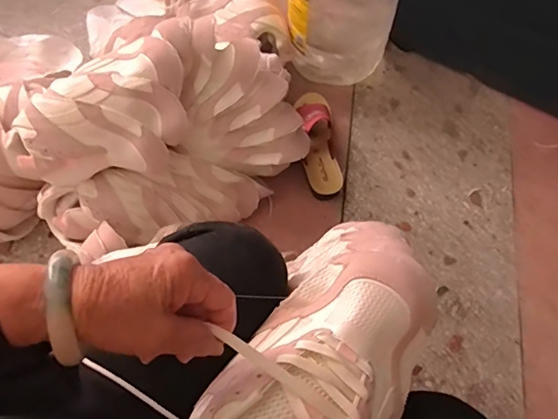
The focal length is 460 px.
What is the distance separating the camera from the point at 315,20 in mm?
952

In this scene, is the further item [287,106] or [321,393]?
[287,106]

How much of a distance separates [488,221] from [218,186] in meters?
0.51

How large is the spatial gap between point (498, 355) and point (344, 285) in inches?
22.32

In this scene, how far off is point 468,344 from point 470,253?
0.537 ft

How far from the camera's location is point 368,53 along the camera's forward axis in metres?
0.91

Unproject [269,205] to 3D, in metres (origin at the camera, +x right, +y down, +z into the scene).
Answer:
(-0.017, -0.008, 0.880)

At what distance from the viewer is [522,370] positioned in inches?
30.91

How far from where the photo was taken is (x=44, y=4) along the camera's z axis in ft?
3.49

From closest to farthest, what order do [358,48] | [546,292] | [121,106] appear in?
1. [121,106]
2. [546,292]
3. [358,48]

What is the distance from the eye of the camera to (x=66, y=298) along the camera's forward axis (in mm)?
250

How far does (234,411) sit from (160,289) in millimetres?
99

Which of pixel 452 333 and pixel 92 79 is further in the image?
pixel 452 333

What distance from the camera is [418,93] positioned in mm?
987

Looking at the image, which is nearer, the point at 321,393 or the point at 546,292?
the point at 321,393

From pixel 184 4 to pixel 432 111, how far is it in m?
0.55

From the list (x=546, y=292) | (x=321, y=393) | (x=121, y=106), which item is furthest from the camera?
(x=546, y=292)

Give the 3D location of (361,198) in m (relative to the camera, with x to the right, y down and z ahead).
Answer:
(0.159, -0.021, 0.898)

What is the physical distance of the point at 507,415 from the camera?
2.477 ft

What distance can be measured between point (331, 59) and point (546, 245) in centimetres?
55.9

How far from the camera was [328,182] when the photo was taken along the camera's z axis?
865 millimetres

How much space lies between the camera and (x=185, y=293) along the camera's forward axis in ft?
0.91

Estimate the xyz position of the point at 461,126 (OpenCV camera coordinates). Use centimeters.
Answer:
(37.5, -17.1, 95.2)
